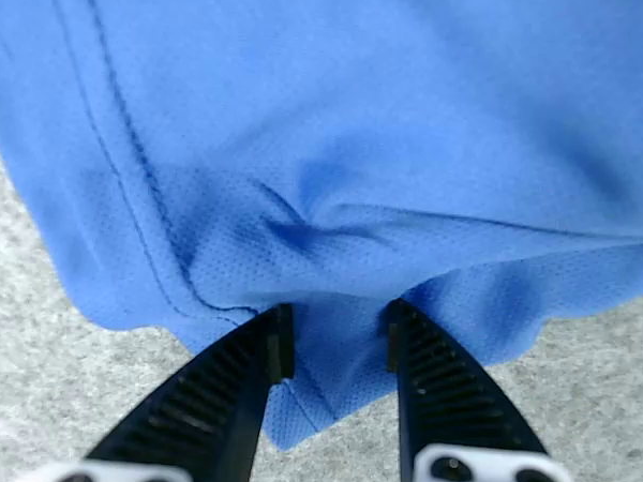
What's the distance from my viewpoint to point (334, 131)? 0.101 meters
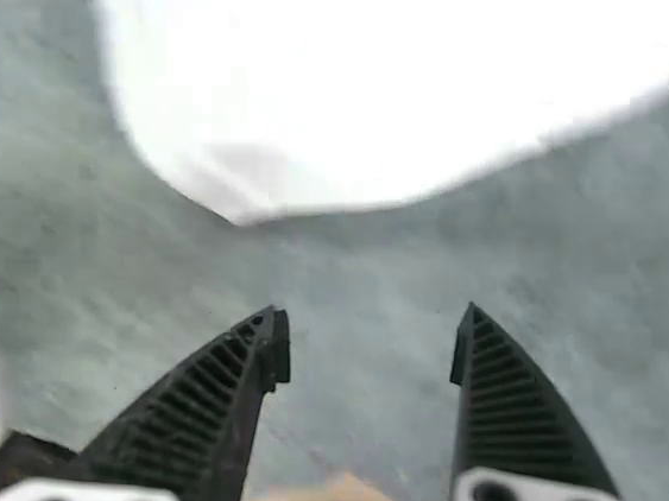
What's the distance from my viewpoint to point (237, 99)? 0.184 meters
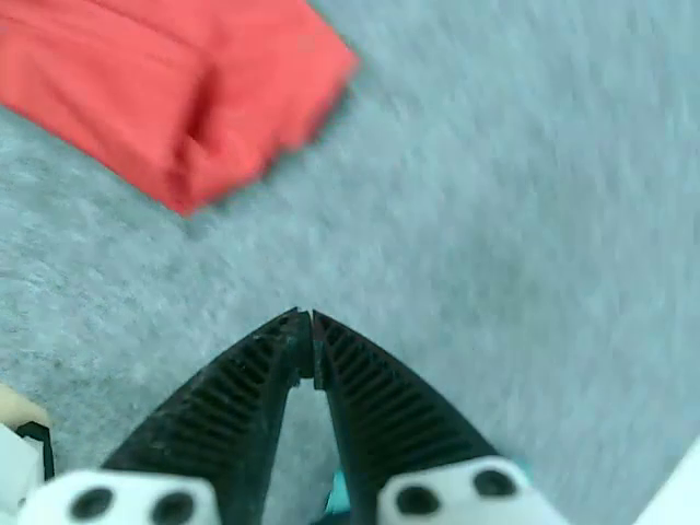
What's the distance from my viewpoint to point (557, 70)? 0.294 meters
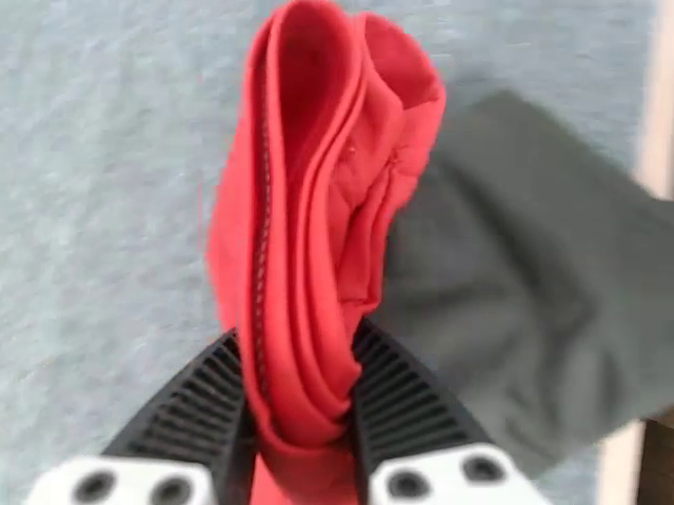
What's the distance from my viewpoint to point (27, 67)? 0.304 meters
